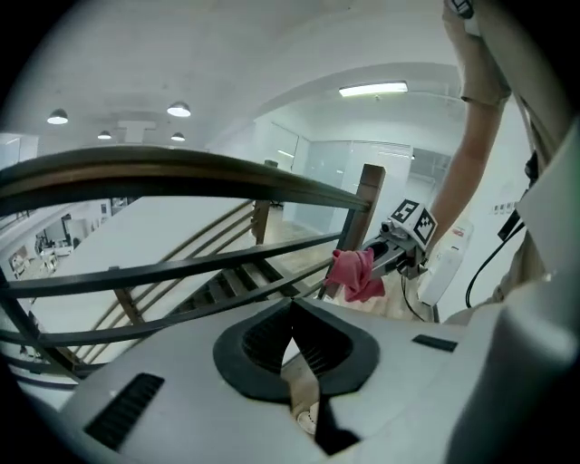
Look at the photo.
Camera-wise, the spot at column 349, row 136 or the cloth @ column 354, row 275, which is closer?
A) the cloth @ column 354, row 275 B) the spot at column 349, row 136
A
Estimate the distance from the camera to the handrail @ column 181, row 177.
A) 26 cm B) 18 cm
B
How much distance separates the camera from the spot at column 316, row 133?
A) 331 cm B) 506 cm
A
